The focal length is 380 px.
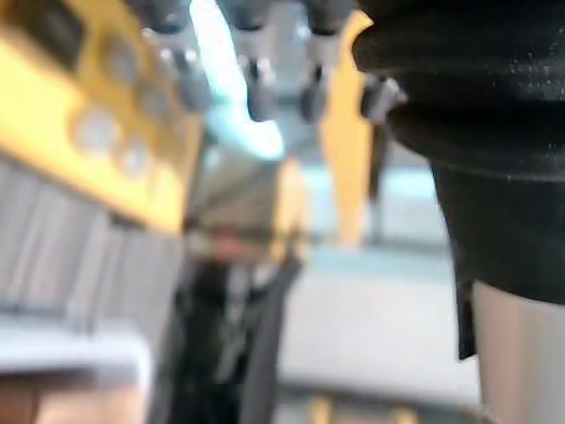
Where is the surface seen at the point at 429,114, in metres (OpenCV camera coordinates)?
(0.024, -0.016, 0.062)

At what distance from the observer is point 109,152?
2.322 ft

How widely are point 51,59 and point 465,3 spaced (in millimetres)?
667

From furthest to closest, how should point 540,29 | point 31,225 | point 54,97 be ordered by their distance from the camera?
point 31,225 → point 54,97 → point 540,29

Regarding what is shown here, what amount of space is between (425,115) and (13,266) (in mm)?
949

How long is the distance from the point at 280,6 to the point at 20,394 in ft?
0.973

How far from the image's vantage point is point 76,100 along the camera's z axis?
2.039ft

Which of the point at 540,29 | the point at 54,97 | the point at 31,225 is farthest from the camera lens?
the point at 31,225

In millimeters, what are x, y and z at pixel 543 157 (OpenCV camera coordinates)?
(35, -7, 52)

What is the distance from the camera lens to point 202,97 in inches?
5.51

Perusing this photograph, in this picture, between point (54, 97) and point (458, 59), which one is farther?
point (54, 97)

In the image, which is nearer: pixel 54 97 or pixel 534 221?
pixel 534 221

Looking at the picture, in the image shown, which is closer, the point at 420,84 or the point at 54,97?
the point at 420,84

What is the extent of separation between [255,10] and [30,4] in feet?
1.951

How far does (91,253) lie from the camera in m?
1.032

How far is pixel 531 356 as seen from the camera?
0.244ft

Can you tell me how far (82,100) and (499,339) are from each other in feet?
2.339

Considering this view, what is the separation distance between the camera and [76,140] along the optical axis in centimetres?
62.4

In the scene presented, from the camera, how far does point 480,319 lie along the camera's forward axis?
0.087m

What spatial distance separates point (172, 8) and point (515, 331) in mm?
108

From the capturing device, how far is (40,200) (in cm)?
83.9

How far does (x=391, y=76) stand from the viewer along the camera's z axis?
0.066m

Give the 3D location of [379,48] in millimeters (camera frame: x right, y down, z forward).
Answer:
(16, -27, 61)
